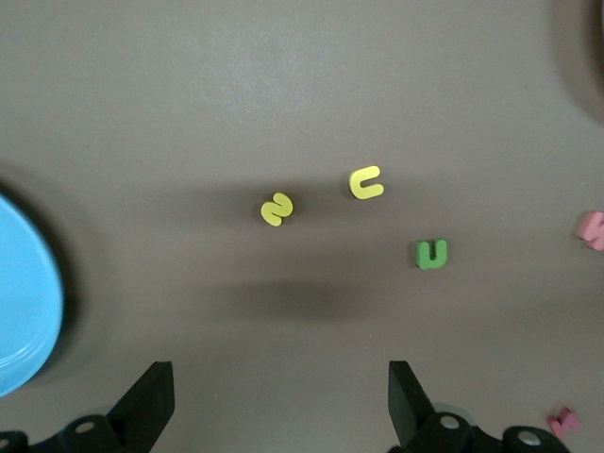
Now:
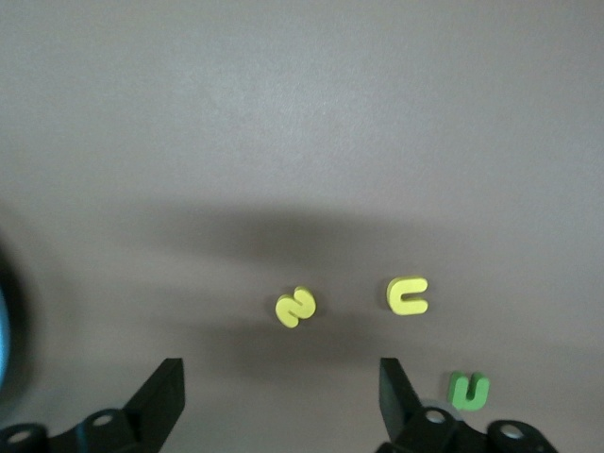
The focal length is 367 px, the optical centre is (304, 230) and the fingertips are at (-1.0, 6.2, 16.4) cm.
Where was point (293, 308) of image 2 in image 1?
[275, 209]
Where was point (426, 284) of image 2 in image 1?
[378, 170]
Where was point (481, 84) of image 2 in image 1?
out of view
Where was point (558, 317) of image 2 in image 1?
[494, 179]
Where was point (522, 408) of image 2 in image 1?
[478, 260]
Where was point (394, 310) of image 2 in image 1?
[356, 196]
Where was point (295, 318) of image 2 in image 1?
[278, 217]
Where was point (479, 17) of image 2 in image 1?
out of view
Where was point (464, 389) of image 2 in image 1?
[427, 252]
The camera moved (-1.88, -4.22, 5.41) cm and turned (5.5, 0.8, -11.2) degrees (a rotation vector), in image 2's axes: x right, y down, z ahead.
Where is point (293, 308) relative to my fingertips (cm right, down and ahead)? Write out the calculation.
Same point in image 1: (275, 209)
Lens distortion: small
Without the rotation = (275, 209) rotated by (-5.5, -0.8, 11.2) degrees = (271, 238)
Parallax in y = 238 - 308 = -70 px
Pixels from centre = 238 - 230 = 8 px
Depth = (focal length * move down - pixels from centre * move ahead) / parallax = (367 * (-4.22) - 8 * 5.41) / (-70) = (-1548.74 - 43.28) / (-70) = -1592.02 / (-70) = 22.7 cm
Right of the camera = (x - centre x) * depth / focal length = (293 - 304) * 22.7 / 367 = -0.7 cm
Down from the camera = (y - centre y) * depth / focal length = (308 - 230) * 22.7 / 367 = 4.8 cm
Offset = (right, down, depth) - fingertips = (-0.7, 4.8, 22.7) - (-1.0, 6.2, 16.4) = (0.3, -1.4, 6.3) cm
Between the fingers? no
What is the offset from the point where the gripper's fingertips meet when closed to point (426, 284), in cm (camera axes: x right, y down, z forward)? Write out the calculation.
Same point in image 1: (378, 170)
Lens distortion: small
Without the rotation = (378, 170) rotated by (-5.5, -0.8, 11.2) degrees = (379, 220)
Parallax in y = 220 - 284 = -64 px
Pixels from centre = 220 - 230 = -10 px
Depth = (focal length * move down - pixels from centre * move ahead) / parallax = (367 * (-4.22) - (-10) * 5.41) / (-64) = (-1548.74 - (-54.1)) / (-64) = -1494.64 / (-64) = 23.4 cm
Right of the camera = (x - centre x) * depth / focal length = (426 - 304) * 23.4 / 367 = 7.8 cm
Down from the camera = (y - centre y) * depth / focal length = (284 - 230) * 23.4 / 367 = 3.4 cm
Offset = (right, down, depth) - fingertips = (7.8, 3.4, 23.4) - (-1.0, 6.2, 16.4) = (8.8, -2.8, 7.0) cm
Between the fingers? no
